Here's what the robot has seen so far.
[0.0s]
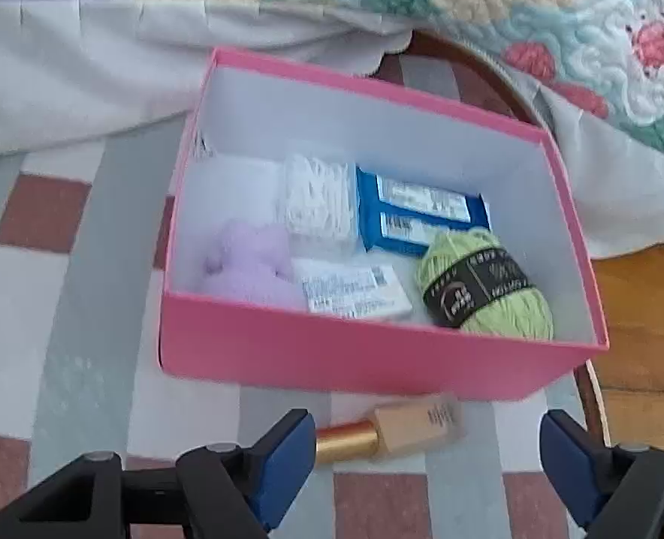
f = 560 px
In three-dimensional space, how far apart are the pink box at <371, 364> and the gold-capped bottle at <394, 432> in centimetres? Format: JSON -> {"estimate_cm": 5.0}
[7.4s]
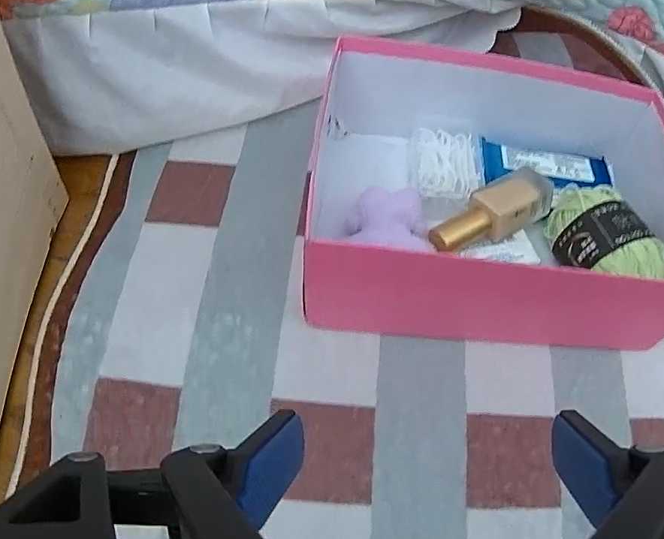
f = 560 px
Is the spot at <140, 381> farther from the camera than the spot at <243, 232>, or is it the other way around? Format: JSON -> {"estimate": "spot at <243, 232>"}
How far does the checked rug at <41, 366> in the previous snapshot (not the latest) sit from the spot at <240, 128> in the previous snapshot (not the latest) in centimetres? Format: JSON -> {"estimate_cm": 24.2}
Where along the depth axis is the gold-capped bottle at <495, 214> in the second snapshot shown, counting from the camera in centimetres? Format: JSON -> {"estimate_cm": 41.3}
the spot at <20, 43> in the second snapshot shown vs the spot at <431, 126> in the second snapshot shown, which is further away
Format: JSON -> {"estimate": "spot at <431, 126> in the second snapshot shown"}
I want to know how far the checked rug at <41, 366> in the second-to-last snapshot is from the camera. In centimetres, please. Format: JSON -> {"estimate_cm": 33.7}
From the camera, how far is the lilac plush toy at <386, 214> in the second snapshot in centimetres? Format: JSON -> {"estimate_cm": 42.6}
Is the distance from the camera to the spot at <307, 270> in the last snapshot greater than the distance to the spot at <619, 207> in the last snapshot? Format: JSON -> {"estimate": false}
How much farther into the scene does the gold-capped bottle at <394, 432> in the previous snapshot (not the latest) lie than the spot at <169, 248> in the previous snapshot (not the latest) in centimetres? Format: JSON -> {"estimate_cm": 7.0}
